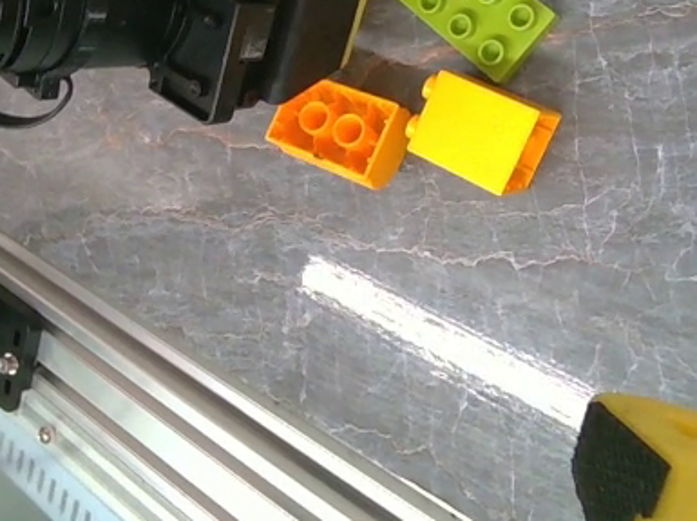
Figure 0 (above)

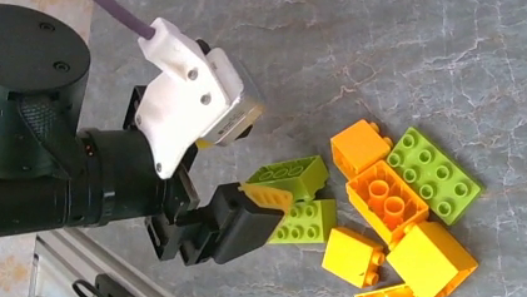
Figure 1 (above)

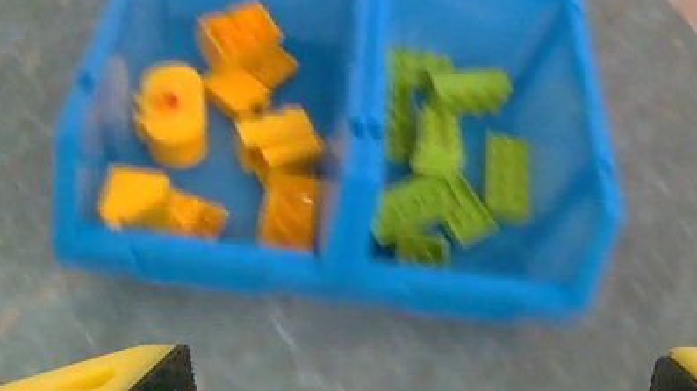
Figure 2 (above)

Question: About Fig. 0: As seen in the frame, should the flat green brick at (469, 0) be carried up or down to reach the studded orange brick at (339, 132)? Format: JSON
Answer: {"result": "down"}

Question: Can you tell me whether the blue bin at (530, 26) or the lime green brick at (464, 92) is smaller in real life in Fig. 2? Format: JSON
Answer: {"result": "lime green brick"}

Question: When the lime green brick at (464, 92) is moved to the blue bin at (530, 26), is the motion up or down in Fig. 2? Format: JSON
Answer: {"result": "up"}

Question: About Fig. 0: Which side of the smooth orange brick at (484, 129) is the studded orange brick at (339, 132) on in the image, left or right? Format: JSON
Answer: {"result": "left"}

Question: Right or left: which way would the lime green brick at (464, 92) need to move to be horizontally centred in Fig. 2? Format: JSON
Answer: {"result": "left"}

